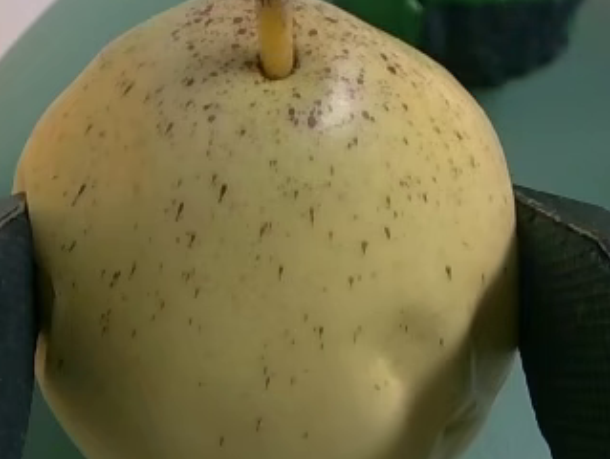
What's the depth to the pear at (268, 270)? roughly 78 millimetres
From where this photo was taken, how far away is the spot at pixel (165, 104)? roughly 83 millimetres
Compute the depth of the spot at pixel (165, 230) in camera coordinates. roughly 79 millimetres
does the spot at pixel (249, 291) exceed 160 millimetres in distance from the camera no
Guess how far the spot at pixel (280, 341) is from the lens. roughly 78 millimetres
